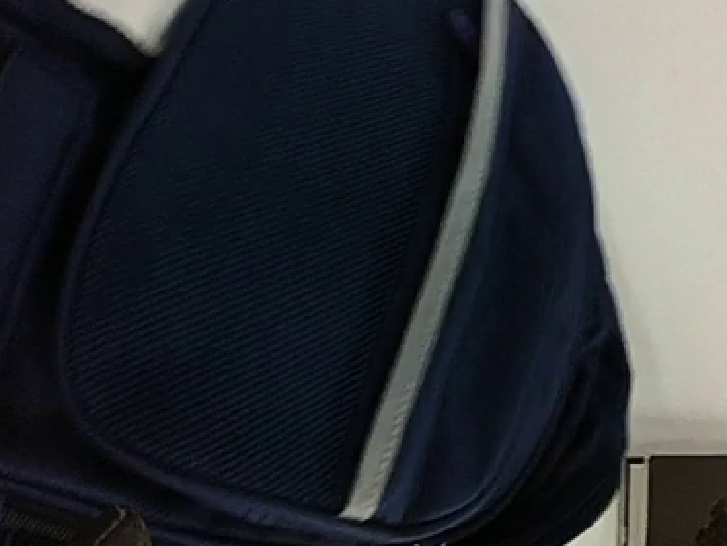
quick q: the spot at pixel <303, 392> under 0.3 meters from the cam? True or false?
True.

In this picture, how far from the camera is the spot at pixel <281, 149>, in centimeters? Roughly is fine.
20 centimeters.

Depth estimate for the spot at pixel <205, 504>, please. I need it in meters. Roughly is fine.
0.17 meters.

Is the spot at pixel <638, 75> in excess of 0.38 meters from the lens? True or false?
True.

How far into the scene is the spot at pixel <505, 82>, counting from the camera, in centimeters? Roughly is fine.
25 centimeters.

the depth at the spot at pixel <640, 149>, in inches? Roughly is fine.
19 inches.

